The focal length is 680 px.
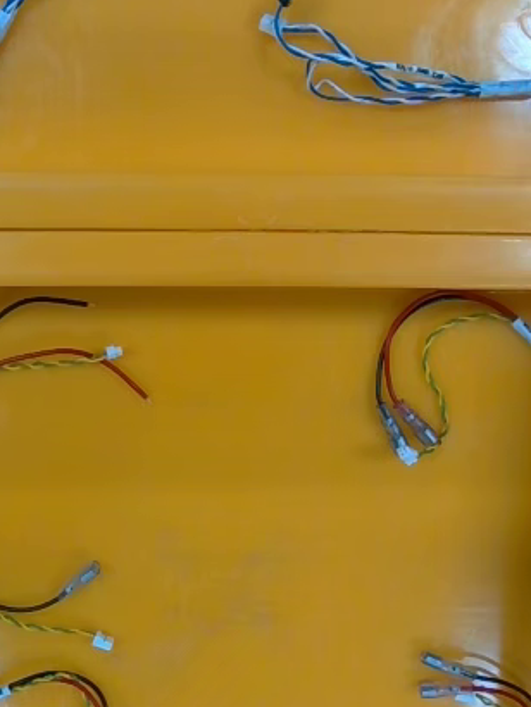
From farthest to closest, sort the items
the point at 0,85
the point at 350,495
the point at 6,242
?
the point at 350,495
the point at 0,85
the point at 6,242

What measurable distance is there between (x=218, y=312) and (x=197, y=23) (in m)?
0.10

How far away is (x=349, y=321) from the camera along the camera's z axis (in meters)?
0.26

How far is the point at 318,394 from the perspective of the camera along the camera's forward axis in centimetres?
26.7

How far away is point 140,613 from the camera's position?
0.905ft

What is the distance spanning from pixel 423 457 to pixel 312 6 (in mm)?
171

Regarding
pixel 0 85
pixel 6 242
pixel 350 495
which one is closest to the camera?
pixel 6 242

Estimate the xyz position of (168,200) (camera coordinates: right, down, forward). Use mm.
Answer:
(-27, -42, 190)

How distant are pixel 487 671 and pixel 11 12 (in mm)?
319

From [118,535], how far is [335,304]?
0.415ft

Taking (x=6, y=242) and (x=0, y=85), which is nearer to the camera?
(x=6, y=242)

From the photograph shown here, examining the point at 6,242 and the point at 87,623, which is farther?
the point at 87,623

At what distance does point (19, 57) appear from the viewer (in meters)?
0.24

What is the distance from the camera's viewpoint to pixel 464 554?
0.927 feet

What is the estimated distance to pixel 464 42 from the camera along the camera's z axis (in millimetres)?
250

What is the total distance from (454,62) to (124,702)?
0.29 metres

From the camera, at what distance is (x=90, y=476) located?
265mm

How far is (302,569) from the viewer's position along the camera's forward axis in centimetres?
27.8

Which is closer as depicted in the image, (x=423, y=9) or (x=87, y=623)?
(x=423, y=9)

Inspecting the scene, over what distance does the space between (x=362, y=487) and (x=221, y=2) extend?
18.5cm

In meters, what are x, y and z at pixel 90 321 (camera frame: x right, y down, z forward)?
(-0.066, -0.012, 0.256)

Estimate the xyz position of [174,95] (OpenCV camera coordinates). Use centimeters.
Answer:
(-3.2, -9.0, 24.6)

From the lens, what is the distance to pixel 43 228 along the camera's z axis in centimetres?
18.9
